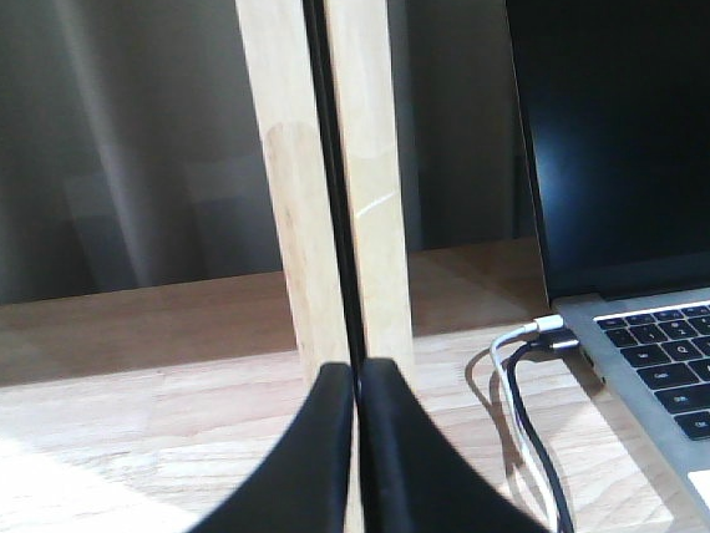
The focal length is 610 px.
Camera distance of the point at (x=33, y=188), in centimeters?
57.0 cm
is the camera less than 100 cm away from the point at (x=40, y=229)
Yep
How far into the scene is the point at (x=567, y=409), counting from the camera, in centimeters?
35.3 cm
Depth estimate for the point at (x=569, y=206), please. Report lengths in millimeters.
424 mm
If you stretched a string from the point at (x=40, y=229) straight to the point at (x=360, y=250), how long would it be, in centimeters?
49.4 cm
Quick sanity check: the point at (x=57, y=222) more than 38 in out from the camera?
Nope
